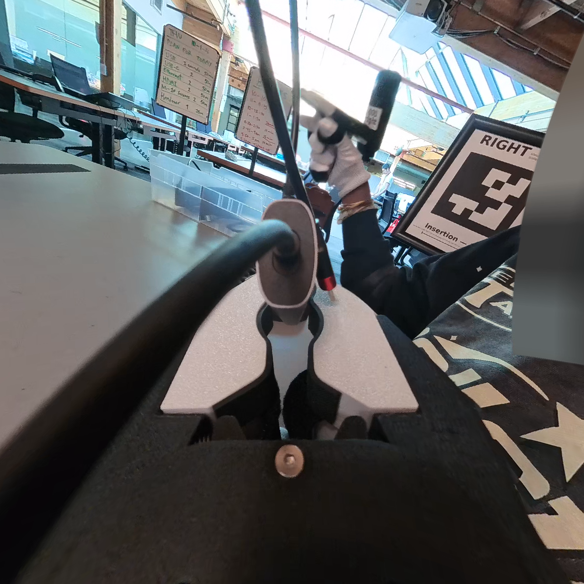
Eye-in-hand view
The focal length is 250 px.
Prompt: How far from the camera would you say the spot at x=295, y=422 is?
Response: Somewhere near 19.2cm.

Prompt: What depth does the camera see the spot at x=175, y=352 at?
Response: It's about 4.0cm away.

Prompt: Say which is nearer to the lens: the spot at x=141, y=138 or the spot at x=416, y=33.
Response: Looks like the spot at x=416, y=33.

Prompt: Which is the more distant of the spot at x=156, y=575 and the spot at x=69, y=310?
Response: The spot at x=69, y=310 is deeper.

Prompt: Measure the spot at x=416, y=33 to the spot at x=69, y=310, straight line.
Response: It comes to 424.5cm.

